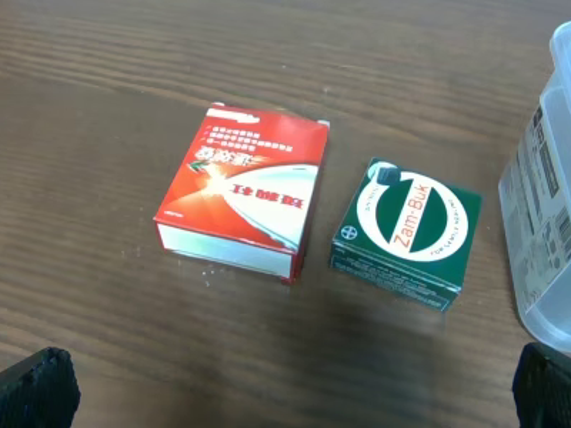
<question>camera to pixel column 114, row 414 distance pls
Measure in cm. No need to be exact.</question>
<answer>20</answer>
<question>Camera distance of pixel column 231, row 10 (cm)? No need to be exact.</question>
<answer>38</answer>
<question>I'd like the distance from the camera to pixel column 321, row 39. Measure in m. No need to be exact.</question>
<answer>0.37</answer>
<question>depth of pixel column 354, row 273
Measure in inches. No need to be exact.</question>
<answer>9</answer>
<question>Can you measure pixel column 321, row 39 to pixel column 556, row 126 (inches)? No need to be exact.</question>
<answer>8</answer>
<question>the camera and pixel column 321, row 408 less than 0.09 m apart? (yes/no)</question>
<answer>No</answer>
